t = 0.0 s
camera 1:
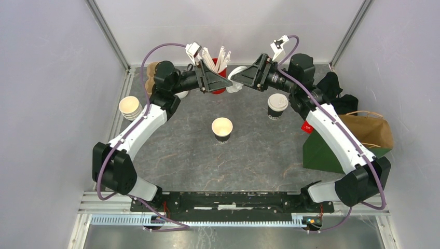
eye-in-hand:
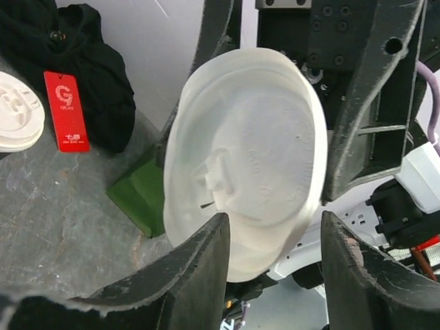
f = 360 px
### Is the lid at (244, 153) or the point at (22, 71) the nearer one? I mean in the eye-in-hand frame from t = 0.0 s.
the lid at (244, 153)

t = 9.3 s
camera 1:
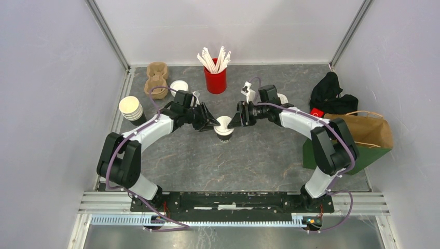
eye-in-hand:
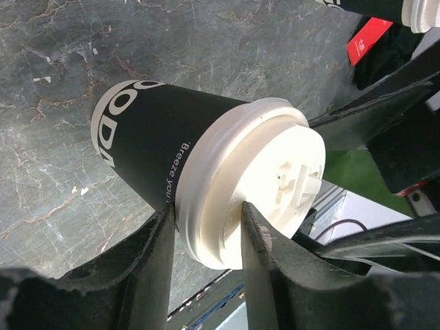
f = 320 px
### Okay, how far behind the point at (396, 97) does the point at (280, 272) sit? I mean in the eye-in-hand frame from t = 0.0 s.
40.0 centimeters

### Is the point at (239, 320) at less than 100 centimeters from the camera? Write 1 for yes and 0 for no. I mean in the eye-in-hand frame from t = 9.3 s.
1

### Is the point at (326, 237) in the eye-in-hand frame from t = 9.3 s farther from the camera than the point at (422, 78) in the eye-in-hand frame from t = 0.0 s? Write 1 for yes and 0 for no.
1

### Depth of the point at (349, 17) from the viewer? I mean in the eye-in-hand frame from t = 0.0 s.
18.9 centimeters

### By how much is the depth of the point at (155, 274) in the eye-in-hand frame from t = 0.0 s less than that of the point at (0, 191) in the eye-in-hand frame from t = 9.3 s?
8.8 centimeters

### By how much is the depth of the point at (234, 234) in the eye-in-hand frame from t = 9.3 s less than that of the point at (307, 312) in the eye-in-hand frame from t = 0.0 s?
78.1 centimeters

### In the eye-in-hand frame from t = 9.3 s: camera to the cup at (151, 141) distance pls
15.5 centimeters

